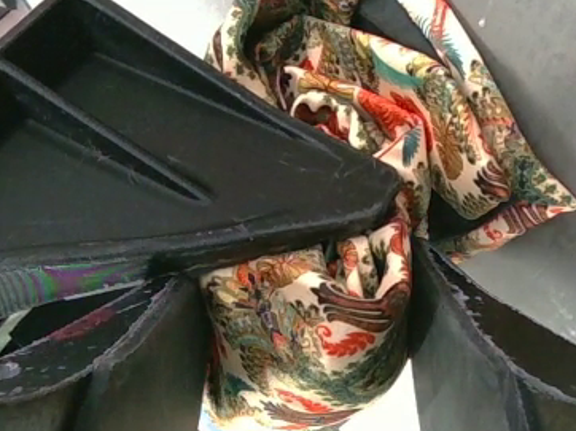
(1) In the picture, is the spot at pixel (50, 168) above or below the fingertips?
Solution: Above
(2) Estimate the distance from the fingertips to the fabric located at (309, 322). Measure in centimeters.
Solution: About 4.1 centimeters
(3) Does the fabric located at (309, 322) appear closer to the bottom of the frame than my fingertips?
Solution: Yes
